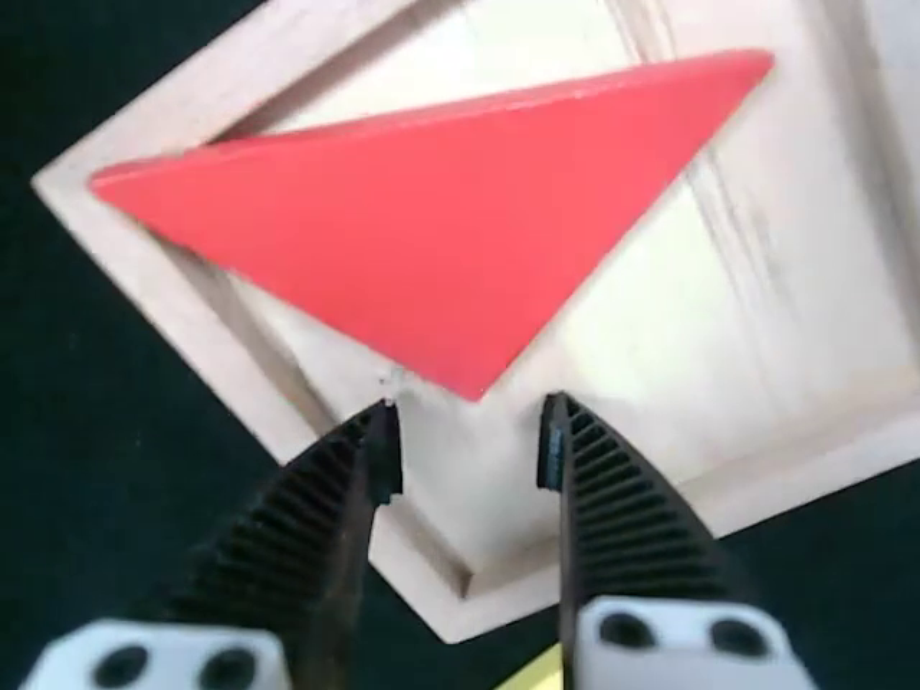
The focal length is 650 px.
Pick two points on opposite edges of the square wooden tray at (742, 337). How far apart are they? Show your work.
Physical size ≈ 12.3 cm
Opposite edges: (209, 383), (902, 104)
Size in the image = √((902 - 209)² + (383 - 104)²) = 747 px
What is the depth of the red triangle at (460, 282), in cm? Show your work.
Physical size ≈ 5.1 cm
Opposite edges: (429, 108), (481, 392)
Size in the image = √((481 - 429)² + (392 - 108)²) = 289 px
Distance = focal length · physical size / size in the image = 650 · 5.1 / 289 = 11.5 cm
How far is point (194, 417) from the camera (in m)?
0.13
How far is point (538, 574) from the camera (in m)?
0.14
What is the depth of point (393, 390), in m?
0.12
